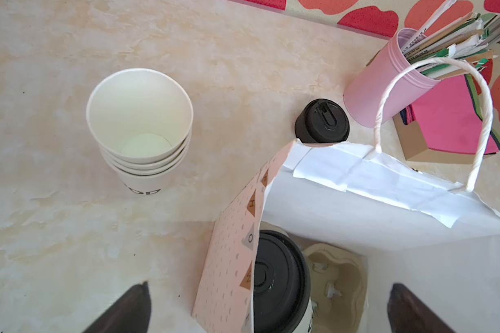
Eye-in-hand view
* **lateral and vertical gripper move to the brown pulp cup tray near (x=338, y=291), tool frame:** Right 10 centimetres and down 26 centimetres.
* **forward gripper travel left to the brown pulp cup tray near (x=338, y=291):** 19 centimetres.
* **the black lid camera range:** 21 centimetres.
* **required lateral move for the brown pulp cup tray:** Right.
